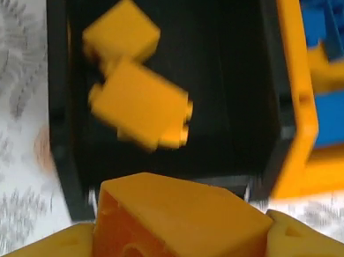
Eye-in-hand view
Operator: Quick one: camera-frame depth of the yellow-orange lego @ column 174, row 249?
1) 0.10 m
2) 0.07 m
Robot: 2
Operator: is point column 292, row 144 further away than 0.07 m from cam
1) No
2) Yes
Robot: 2
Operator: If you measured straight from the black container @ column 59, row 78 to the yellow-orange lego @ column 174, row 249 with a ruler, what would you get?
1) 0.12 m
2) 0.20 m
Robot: 1
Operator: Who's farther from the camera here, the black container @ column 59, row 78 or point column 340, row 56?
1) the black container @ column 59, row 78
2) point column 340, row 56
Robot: 2
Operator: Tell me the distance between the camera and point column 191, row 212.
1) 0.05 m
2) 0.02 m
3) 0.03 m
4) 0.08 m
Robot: 4
